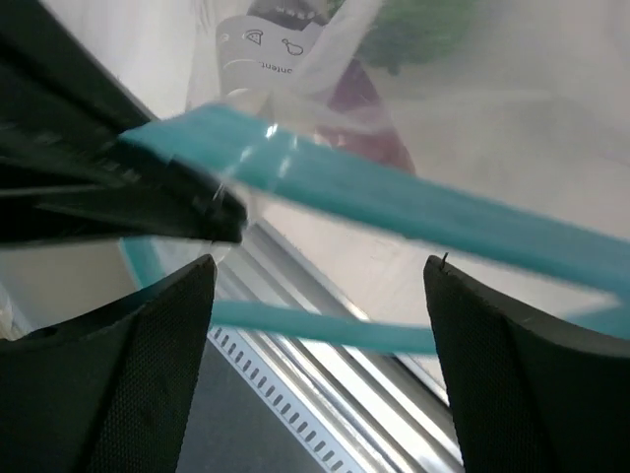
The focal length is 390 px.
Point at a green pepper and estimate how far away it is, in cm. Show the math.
Location: (413, 25)
Edges: (365, 37), (463, 37)
Apparent size = 463 - 365 = 98 px
Real size ≈ 6.4 cm
Distance = focal length × real size / apparent size = 390 × 6.4 / 98 = 25.5 cm
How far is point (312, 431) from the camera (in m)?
0.35
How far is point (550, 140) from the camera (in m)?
0.21
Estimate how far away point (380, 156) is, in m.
0.27
